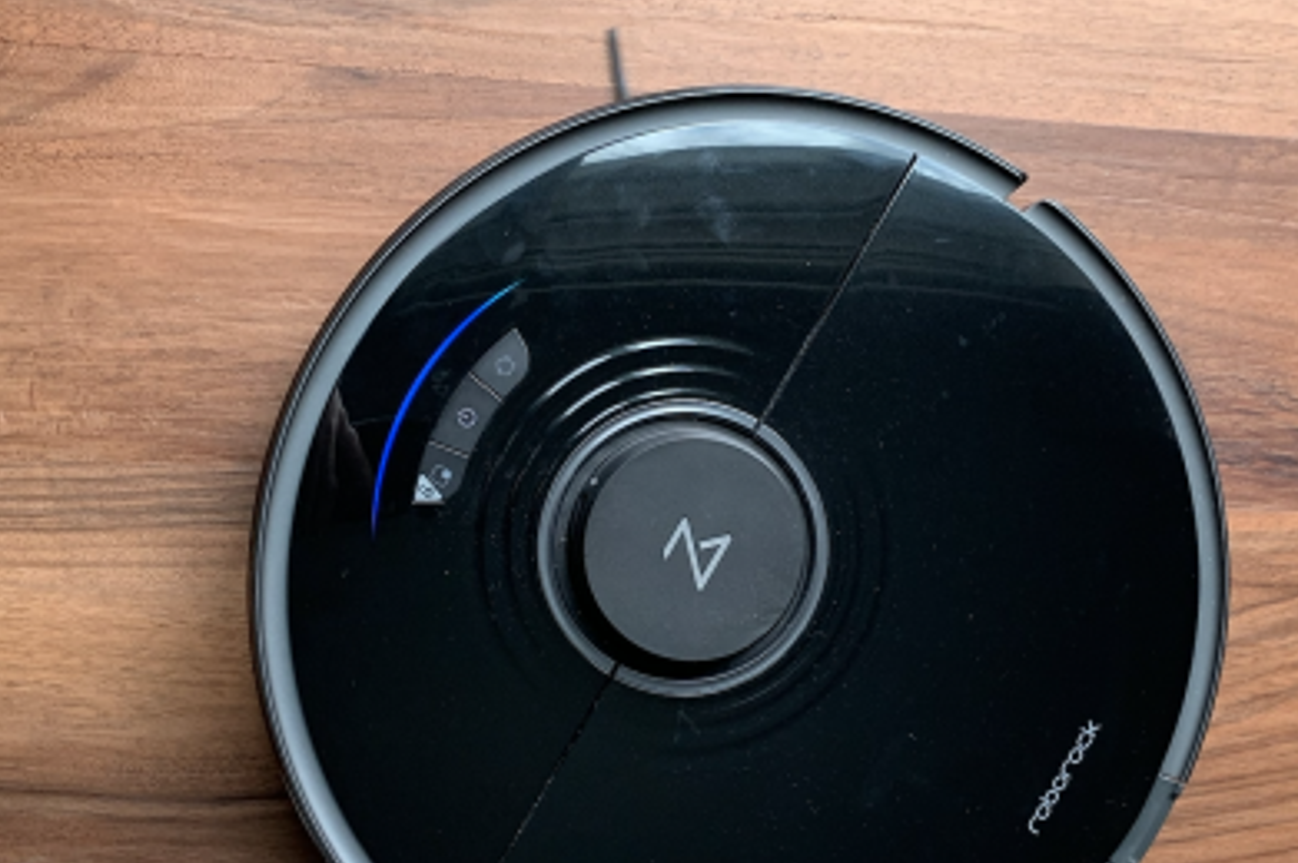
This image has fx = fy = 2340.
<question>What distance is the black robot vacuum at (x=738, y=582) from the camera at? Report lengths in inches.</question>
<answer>About 32.7 inches.</answer>
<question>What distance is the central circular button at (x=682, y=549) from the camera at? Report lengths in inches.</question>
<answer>About 32.6 inches.</answer>
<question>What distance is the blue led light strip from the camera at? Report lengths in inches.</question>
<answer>About 32.2 inches.</answer>
